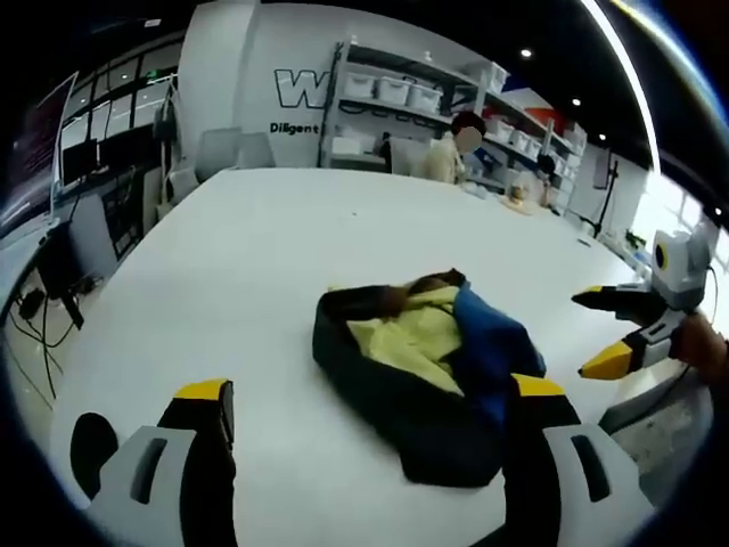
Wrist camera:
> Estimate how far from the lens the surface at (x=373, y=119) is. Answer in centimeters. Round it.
Estimated at 236 centimeters.
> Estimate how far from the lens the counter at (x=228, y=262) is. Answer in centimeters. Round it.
Estimated at 32 centimeters.
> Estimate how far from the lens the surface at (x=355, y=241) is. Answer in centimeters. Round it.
Estimated at 43 centimeters.
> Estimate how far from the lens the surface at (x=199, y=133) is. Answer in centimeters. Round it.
Estimated at 153 centimeters.
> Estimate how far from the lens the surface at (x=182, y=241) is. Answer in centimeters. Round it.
Estimated at 35 centimeters.
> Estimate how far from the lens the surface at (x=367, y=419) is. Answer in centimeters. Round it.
Estimated at 17 centimeters.
